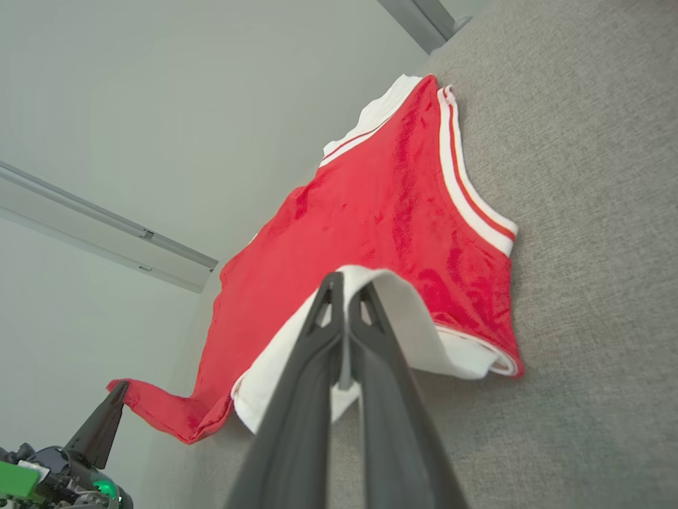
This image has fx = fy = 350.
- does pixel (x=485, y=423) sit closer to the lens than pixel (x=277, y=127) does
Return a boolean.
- true
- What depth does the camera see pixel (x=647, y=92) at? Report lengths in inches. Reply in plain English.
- Maybe 5.9 in.
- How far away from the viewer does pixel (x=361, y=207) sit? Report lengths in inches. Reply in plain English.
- That's 11.3 in.
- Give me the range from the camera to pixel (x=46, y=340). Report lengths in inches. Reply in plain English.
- Roughly 33.3 in from the viewpoint.
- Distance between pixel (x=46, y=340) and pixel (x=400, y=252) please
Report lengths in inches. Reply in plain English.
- They're about 40.2 in apart.
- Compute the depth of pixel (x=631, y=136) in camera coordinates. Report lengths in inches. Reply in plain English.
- Depth: 5.9 in.
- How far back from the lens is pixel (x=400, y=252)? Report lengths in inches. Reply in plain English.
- Close to 8.6 in.
